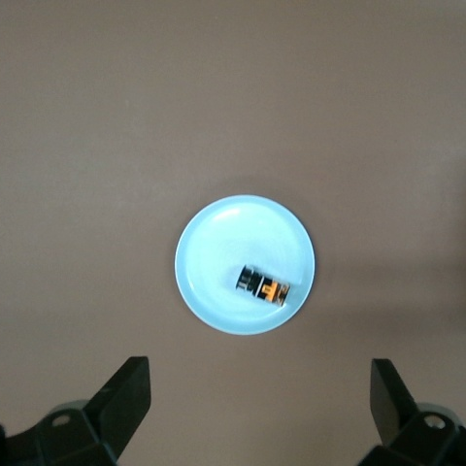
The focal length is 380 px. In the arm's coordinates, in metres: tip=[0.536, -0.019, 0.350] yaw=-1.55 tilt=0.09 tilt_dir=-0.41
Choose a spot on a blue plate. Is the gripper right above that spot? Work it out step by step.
Blue plate: pixel (238, 232)
Where the gripper would land: (267, 283)
Offset right in the image ≈ -0.039 m
Offset up in the image ≈ 0.066 m
Image right, in the arm's axes = (cos(yaw), sin(yaw)) = (cos(-1.55), sin(-1.55)) = (0.021, -1.000)
Image up, in the arm's axes = (-sin(yaw), cos(yaw)) = (1.000, 0.021)
Move = offset right * image right + offset up * image up = -0.039 * (0.021, -1.000) + 0.066 * (1.000, 0.021) = (0.065, 0.040) m
Goal = tip + move = (0.536, -0.019) + (0.065, 0.040) = (0.601, 0.021) m
Length of the move = sqrt(0.065^2 + 0.040^2) = 0.076 m
Lined up (within 0.02 m)? 0.076 >= 0.02, so no
